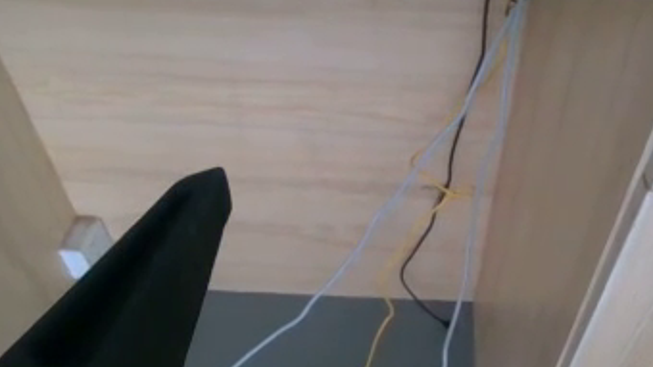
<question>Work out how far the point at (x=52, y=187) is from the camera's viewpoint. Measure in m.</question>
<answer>1.131m</answer>
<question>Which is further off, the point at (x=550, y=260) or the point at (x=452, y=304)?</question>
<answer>the point at (x=452, y=304)</answer>
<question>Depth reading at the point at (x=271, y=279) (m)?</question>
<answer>1.262m</answer>
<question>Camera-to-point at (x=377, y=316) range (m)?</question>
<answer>1.216m</answer>
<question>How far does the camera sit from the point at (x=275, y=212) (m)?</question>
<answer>1.131m</answer>
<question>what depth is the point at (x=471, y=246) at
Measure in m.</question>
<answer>1.104m</answer>
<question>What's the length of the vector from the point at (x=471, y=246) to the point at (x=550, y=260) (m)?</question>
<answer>0.517m</answer>
